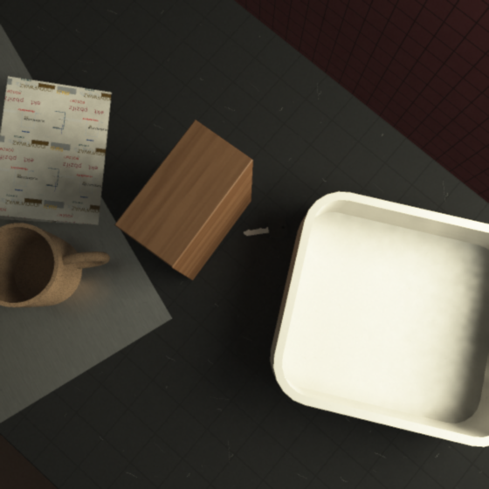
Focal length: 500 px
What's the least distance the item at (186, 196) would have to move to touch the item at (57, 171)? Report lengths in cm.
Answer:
about 6.5 centimeters
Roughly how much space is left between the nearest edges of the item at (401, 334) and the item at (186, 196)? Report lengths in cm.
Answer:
about 6.1 centimeters
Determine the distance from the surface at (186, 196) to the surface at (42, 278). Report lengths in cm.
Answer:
about 23.7 centimeters
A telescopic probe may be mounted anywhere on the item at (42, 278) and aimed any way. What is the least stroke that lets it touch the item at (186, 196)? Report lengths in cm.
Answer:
about 3.6 centimeters
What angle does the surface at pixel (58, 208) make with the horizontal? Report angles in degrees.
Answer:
about 14 deg
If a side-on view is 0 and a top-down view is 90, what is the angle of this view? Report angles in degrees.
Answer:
about 82 deg
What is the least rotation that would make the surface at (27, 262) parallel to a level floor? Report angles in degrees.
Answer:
about 0 deg
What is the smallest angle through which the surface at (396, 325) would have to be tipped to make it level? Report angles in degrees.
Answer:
about 0 deg
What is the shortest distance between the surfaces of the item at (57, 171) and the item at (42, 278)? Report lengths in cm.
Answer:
about 1.6 centimeters
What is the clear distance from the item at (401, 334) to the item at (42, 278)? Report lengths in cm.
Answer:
about 18.5 centimeters
